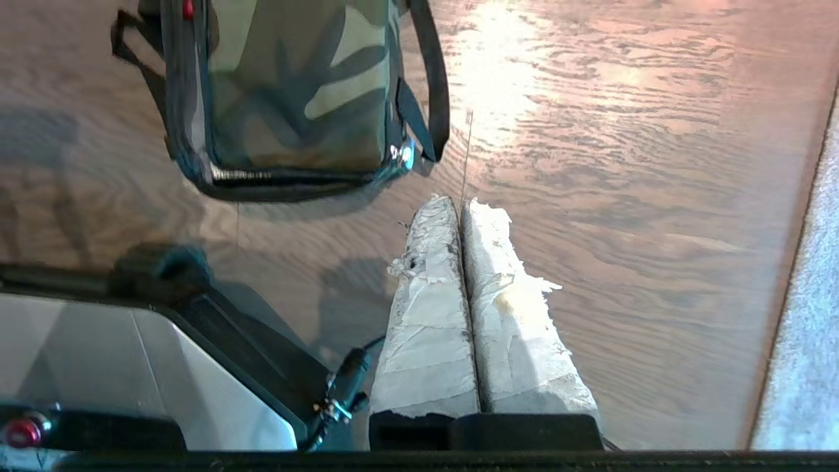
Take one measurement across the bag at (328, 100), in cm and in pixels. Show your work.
Real size ≈ 36.7 cm
Endpoints: (155, 100), (448, 100)
Apparent size = 448 - 155 = 293 px
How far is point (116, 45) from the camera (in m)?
0.518
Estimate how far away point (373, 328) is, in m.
0.572
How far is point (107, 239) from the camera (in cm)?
55.8
